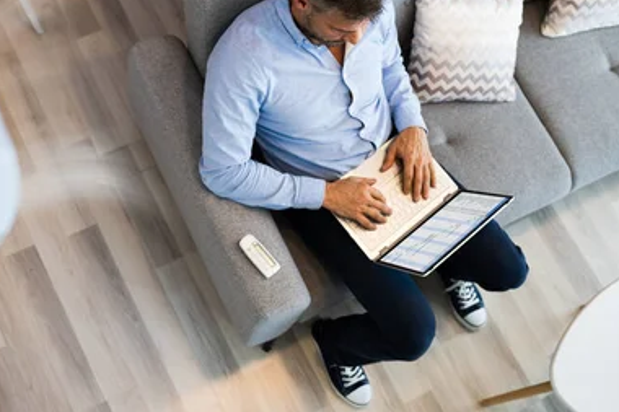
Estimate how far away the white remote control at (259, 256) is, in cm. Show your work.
Edges: (242, 237), (275, 274)
Real span across the view: about 11.0 cm
Span in pixels = sqrt((275 - 242)^2 + (274 - 237)^2) = 50 px
Focal length: about 780 px
Depth = focal length * real span / span in pixels = 780 * 11.0 / 50 = 171.6 cm
